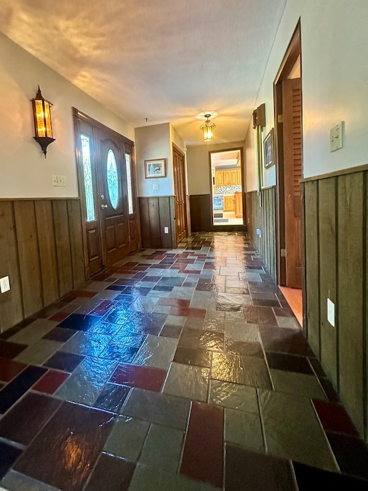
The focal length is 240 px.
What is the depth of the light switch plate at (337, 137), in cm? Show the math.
Opposite edges: (337, 124), (336, 151)
Real size ≈ 12.4 cm
Size in the image = √((337 - 336)² + (151 - 124)²) = 27 px
Depth = focal length · real size / size in the image = 240 · 12.4 / 27 = 110.2 cm
